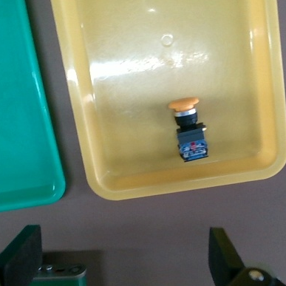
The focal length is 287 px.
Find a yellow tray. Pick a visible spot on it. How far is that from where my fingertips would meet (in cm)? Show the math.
Where the fingertips would meet: at (127, 234), depth ≈ 16.4 cm
Yellow tray: at (256, 63), depth ≈ 36.7 cm
Ahead = object depth - fingertip depth = 36.7 - 16.4 = 20.3 cm
Right of the fingertips ≈ 15.2 cm
Down from the fingertips ≈ -14.7 cm
Straight-line distance = √(ahead² + right² + down²) = √(20.3² + 15.2² + (-14.7)²) = 29.3 cm
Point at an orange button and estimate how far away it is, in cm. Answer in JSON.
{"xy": [188, 125], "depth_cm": 36.3}
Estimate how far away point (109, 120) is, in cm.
38.9
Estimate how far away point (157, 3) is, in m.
0.362
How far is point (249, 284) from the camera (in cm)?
9.9
